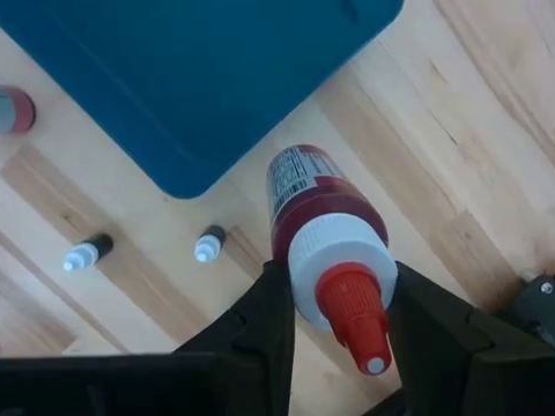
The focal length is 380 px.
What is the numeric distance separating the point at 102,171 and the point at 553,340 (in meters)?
0.395

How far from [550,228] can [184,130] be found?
12.41 inches

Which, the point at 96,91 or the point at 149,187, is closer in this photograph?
the point at 96,91

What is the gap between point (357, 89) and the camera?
284 mm

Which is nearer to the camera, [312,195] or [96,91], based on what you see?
[312,195]

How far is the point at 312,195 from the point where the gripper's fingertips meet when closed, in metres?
0.024

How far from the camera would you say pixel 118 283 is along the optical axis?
1.071ft

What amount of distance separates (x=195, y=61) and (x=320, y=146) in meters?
0.113

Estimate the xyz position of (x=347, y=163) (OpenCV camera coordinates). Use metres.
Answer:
(0.056, -0.035, 0.297)

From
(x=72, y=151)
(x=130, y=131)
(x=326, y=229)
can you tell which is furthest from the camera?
(x=72, y=151)

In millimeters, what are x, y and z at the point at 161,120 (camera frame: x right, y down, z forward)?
(-88, -67, 294)

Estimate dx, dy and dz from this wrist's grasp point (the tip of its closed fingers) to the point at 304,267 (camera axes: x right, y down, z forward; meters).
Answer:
(-0.011, -0.005, -0.018)

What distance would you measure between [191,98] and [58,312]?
0.711 feet

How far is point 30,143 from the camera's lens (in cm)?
30.1

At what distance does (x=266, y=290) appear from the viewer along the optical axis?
0.281 ft

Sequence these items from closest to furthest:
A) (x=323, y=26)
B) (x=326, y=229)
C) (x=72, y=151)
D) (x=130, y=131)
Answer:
(x=326, y=229), (x=130, y=131), (x=323, y=26), (x=72, y=151)

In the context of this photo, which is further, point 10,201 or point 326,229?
point 10,201

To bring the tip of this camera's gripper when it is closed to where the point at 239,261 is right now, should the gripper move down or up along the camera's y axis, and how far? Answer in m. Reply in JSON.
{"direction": "down", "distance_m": 0.026}

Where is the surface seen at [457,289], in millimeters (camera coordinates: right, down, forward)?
(159, 72, 320)

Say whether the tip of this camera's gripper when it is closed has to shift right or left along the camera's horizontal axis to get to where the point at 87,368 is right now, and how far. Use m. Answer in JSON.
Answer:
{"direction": "left", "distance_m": 0.036}

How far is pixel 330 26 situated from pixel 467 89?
11.7cm

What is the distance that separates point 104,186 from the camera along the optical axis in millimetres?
308

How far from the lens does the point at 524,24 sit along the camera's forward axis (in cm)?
26.9

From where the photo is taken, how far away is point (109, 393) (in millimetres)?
38

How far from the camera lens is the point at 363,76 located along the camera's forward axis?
28.2cm

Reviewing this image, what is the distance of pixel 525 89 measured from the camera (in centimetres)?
27.9

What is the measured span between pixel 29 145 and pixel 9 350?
0.185 metres
